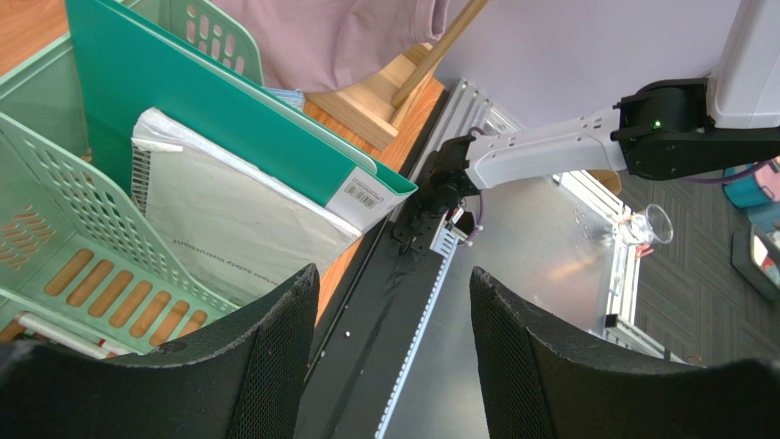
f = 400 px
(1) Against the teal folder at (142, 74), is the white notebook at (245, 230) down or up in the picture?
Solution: down
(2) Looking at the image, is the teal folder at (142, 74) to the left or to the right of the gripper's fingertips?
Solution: left
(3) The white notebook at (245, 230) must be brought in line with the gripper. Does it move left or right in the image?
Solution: right
